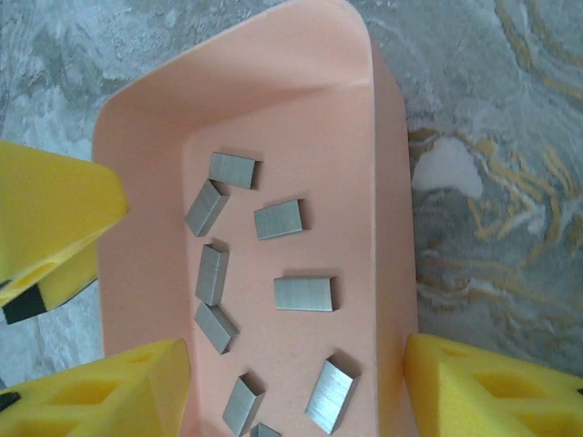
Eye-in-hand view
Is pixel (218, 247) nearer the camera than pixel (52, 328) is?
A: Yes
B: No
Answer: A: Yes
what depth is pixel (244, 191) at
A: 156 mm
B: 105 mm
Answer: A: 156 mm
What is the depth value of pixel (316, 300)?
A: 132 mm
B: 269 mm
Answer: A: 132 mm
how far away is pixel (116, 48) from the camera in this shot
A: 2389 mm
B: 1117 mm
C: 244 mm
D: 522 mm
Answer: C: 244 mm
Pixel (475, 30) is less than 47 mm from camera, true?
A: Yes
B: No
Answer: B: No
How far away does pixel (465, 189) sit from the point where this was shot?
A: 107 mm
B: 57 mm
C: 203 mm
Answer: A: 107 mm
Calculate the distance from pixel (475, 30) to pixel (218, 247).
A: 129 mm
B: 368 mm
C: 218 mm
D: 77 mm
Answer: A: 129 mm
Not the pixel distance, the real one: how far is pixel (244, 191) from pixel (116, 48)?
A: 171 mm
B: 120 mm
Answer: A: 171 mm
